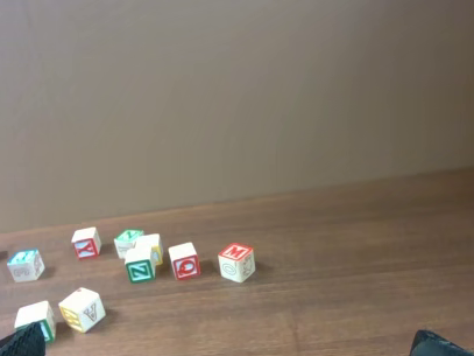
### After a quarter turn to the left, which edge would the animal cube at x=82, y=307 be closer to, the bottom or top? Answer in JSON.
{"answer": "bottom"}

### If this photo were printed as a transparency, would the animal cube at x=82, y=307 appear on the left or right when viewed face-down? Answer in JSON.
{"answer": "right"}

